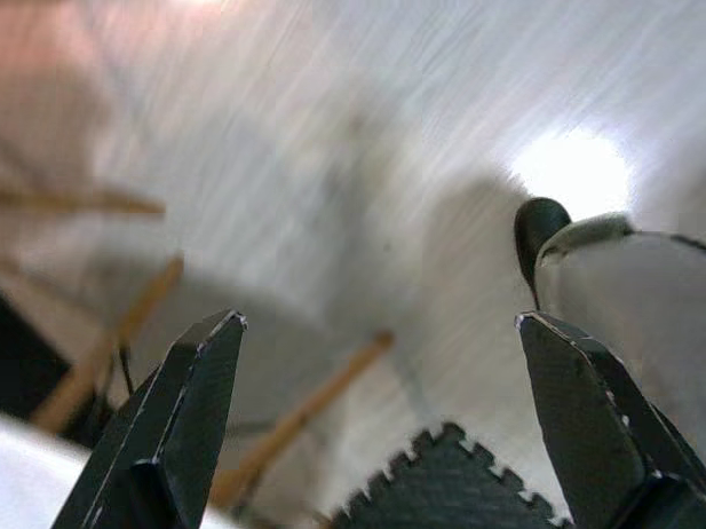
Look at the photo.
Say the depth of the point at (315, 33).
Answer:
23.7 in
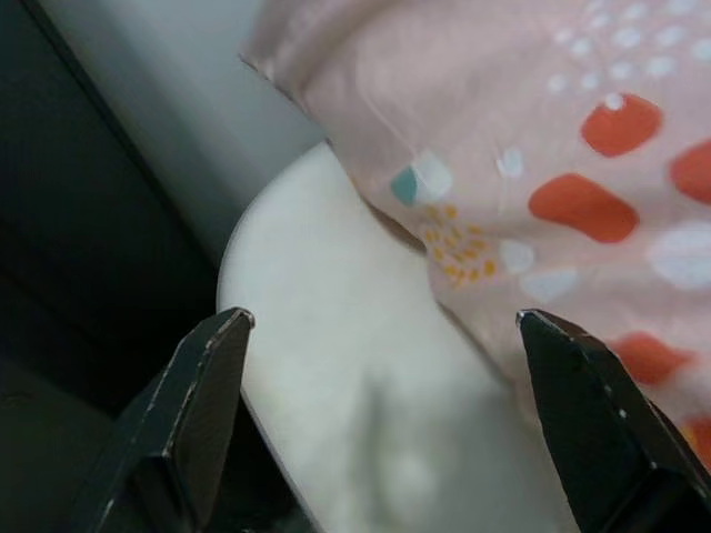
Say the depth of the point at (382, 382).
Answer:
9.6 in
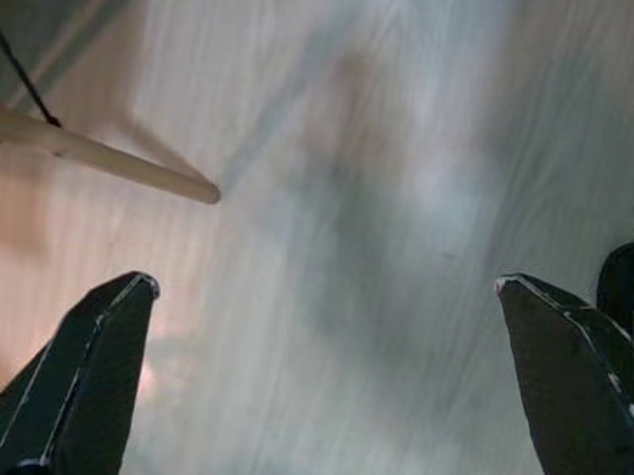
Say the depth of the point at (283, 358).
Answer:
26.0 in
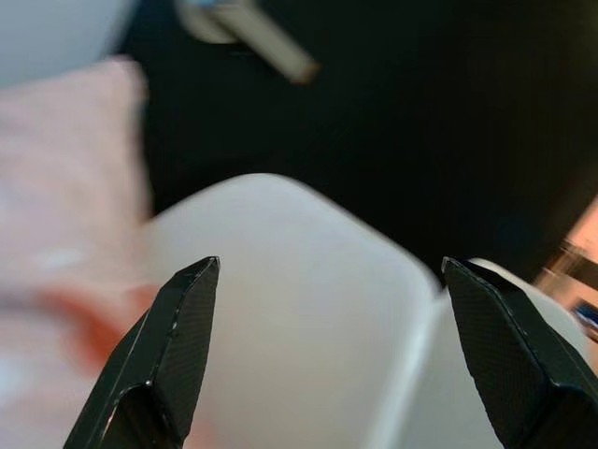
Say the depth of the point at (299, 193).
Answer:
16.2 in
